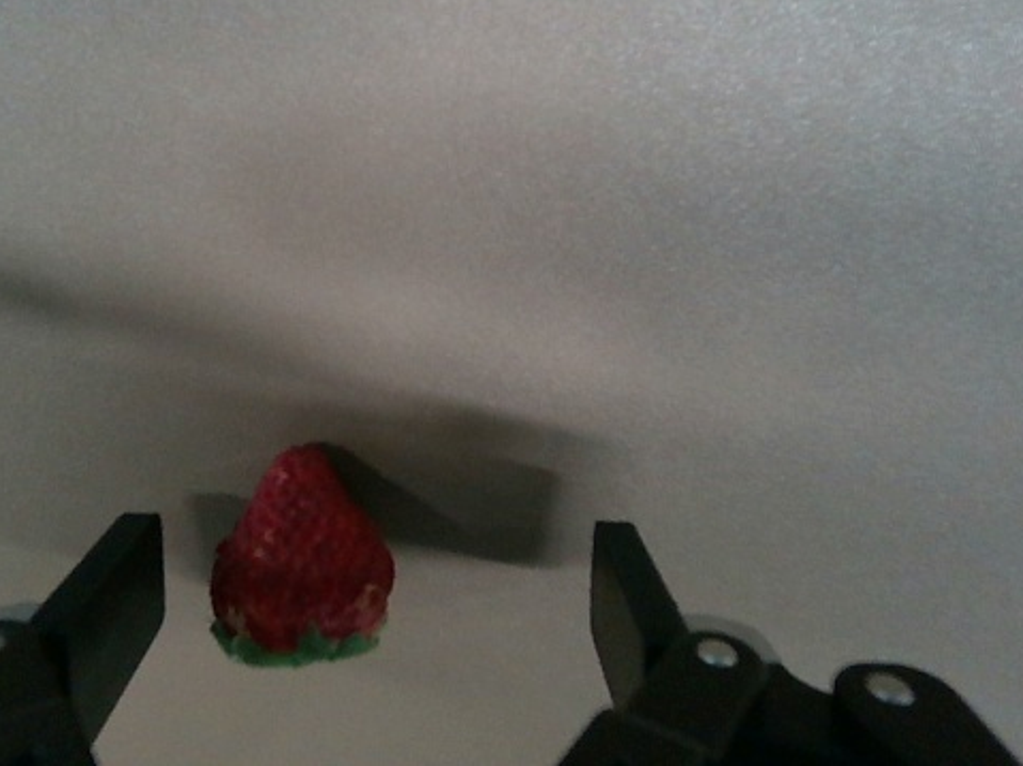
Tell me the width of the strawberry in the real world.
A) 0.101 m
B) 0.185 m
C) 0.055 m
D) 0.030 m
D)
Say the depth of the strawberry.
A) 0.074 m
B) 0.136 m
B)
